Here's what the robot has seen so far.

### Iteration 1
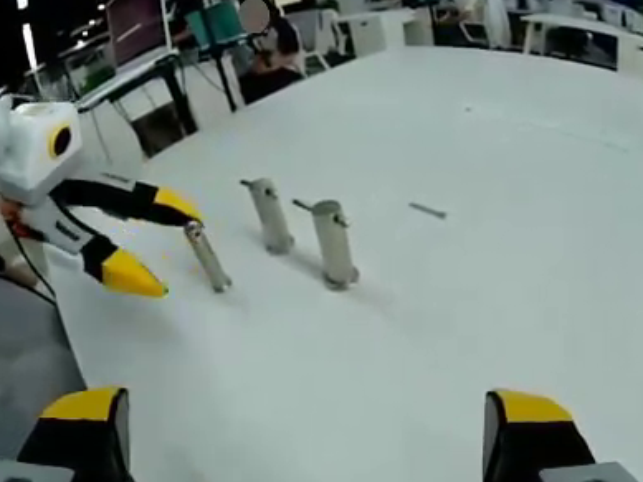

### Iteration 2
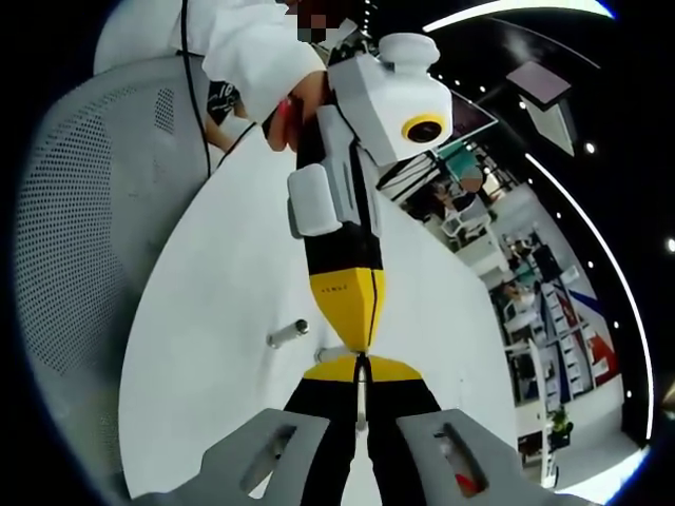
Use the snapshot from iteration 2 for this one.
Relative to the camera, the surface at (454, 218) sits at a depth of 2.27 m.
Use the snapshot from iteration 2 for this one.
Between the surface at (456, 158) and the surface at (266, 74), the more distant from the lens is the surface at (456, 158).
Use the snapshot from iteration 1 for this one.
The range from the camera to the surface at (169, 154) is 0.60 m.
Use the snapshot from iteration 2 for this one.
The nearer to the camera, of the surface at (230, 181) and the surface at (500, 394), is the surface at (230, 181).
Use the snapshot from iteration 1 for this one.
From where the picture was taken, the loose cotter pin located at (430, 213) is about 0.30 m away.
